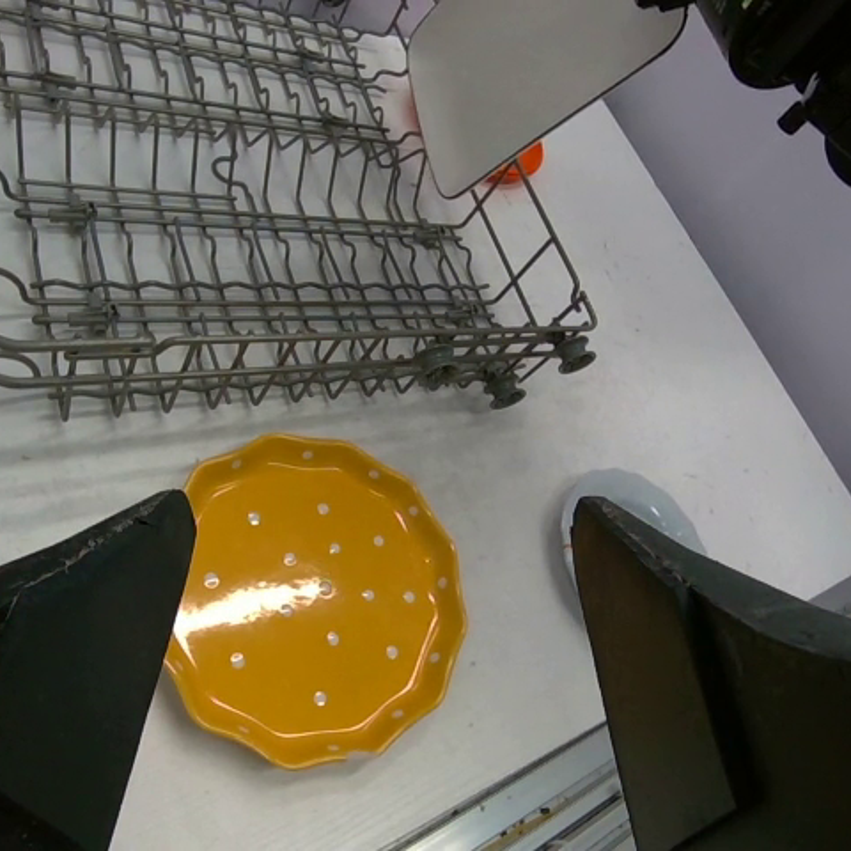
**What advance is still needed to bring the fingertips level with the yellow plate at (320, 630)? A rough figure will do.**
around 9 centimetres

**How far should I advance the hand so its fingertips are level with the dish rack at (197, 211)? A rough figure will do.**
around 37 centimetres

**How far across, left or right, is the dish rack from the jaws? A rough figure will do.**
15 centimetres to the left

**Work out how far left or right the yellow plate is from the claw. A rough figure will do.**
4 centimetres to the left

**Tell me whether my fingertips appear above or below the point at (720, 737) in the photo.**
above

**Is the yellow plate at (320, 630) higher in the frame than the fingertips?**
no

